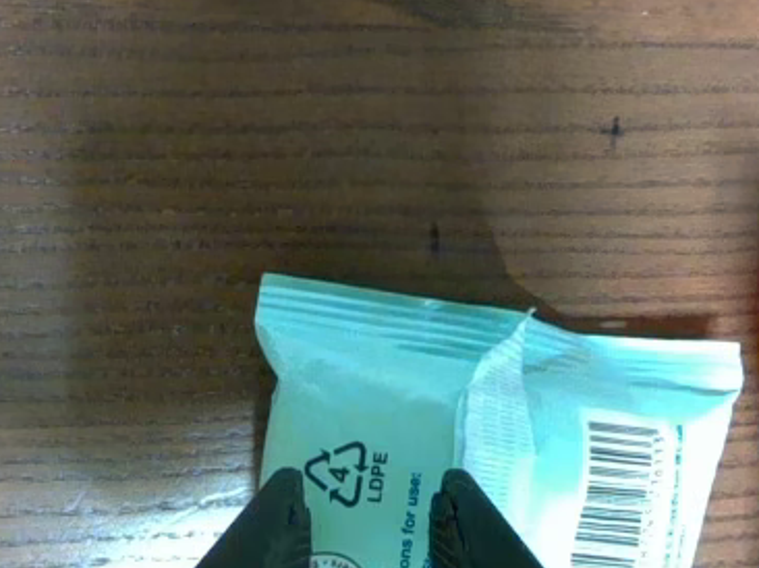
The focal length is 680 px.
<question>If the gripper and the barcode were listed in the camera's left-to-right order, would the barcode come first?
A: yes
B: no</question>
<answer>B</answer>
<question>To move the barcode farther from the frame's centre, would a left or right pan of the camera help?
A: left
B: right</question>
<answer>A</answer>
